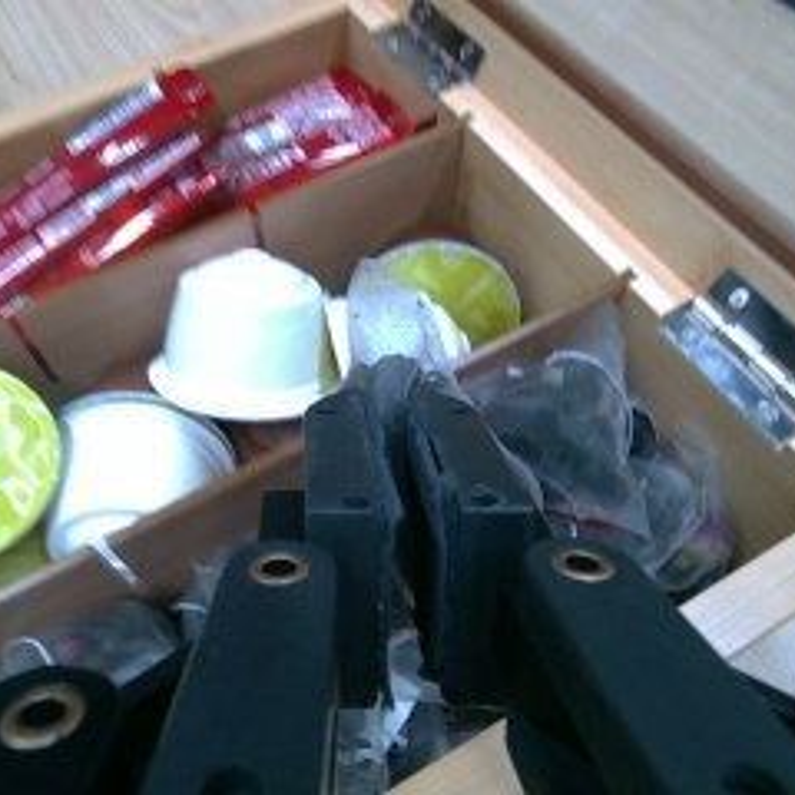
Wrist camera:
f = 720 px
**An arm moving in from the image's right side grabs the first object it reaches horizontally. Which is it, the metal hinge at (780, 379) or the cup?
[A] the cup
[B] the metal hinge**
[B]

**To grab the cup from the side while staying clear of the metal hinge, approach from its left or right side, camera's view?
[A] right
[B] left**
[B]

